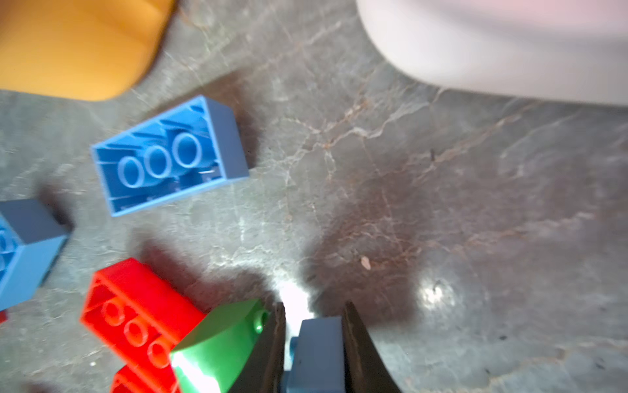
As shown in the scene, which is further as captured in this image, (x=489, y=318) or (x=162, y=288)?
(x=162, y=288)

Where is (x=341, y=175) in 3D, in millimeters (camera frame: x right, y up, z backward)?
(14, 7, -99)

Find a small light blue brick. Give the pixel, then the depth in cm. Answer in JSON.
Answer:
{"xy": [317, 354], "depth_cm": 7.8}

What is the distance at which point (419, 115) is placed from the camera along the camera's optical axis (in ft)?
0.292

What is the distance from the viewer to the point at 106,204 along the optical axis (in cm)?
13.5

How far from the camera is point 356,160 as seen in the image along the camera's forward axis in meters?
0.097

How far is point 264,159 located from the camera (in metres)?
0.107

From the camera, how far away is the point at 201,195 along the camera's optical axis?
0.118 meters

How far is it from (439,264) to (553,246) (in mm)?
40

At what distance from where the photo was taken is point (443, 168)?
8.9cm

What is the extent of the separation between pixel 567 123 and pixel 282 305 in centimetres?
12.3

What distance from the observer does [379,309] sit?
0.334ft

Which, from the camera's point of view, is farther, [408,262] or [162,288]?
[162,288]

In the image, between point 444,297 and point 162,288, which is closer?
point 444,297

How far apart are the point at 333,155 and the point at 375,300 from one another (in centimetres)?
6.5

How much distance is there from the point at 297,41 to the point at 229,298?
126 millimetres

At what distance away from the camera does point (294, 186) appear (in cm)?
10.5

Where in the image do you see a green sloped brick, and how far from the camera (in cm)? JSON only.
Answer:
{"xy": [221, 340], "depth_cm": 9.7}

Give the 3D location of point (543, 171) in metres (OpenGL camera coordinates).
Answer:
(0.086, 0.007, -0.081)
